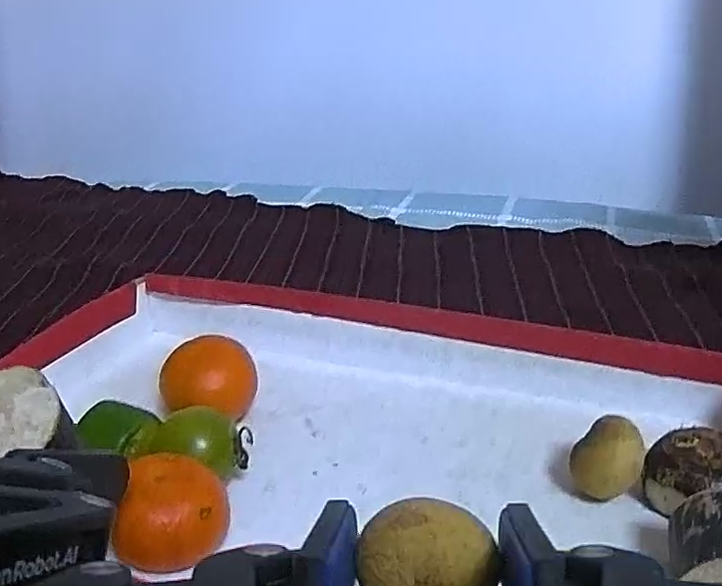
[INFO] depth of the small tan fruit at (608,458): 25 cm
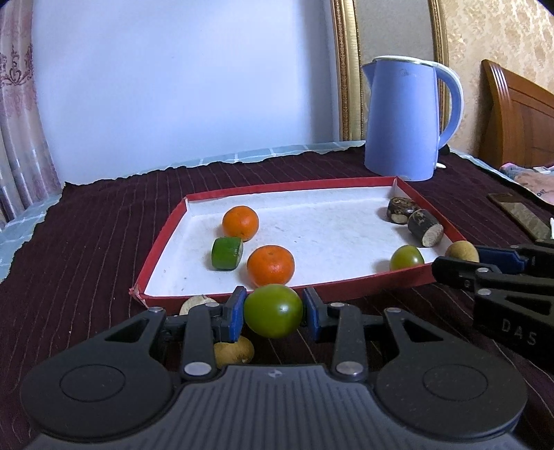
[INFO] depth of the round green fruit at (273,310): 13 cm
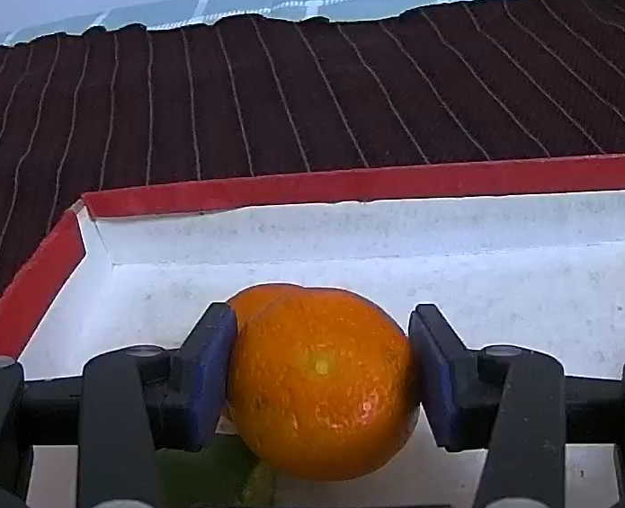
[INFO] depth of the green leaf at (212,477): 15 cm
